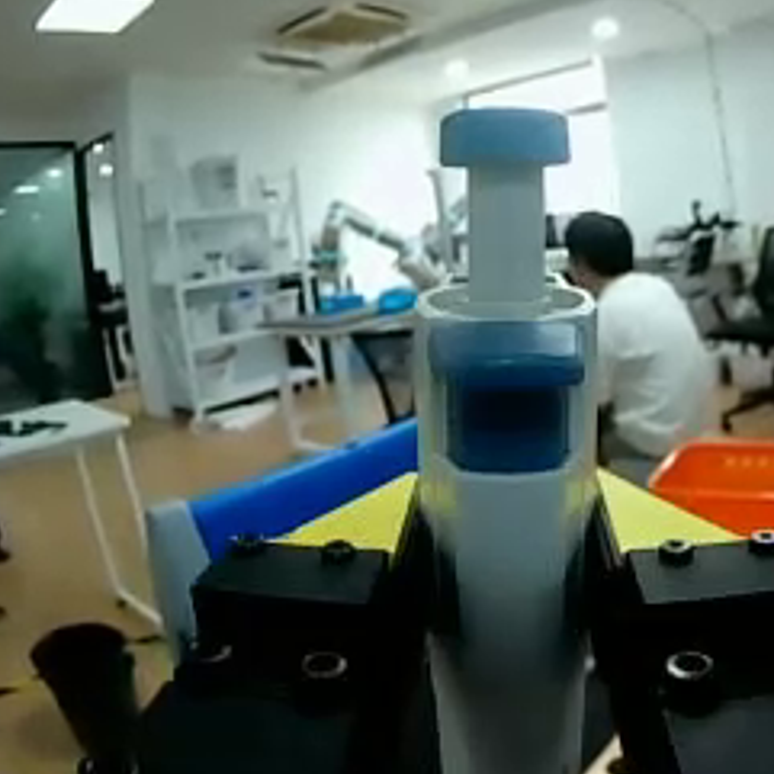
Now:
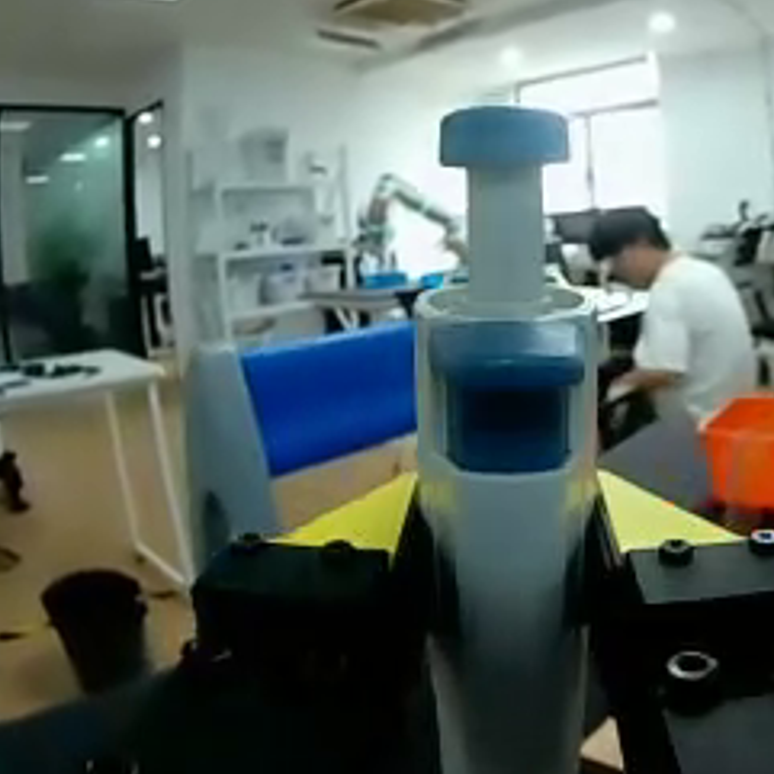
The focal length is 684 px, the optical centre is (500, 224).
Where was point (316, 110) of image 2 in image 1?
[264, 134]
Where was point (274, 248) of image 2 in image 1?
[231, 276]
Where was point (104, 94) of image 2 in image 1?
[53, 129]
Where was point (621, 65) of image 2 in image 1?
[567, 71]
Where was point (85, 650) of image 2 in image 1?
[77, 706]
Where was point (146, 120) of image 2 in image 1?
[97, 150]
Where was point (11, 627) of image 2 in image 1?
[3, 683]
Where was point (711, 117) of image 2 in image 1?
[659, 118]
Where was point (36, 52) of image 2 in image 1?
out of view
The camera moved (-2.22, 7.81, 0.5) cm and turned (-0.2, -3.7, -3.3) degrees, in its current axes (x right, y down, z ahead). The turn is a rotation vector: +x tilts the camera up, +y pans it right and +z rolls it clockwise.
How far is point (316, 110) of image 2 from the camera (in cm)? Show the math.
Same point in image 1: (264, 134)
Lens distortion: too large to triangulate
Estimated depth ≈ 550.1 cm
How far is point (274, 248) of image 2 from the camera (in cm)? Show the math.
Same point in image 1: (231, 276)
Lens distortion: too large to triangulate
Estimated depth ≈ 485.7 cm
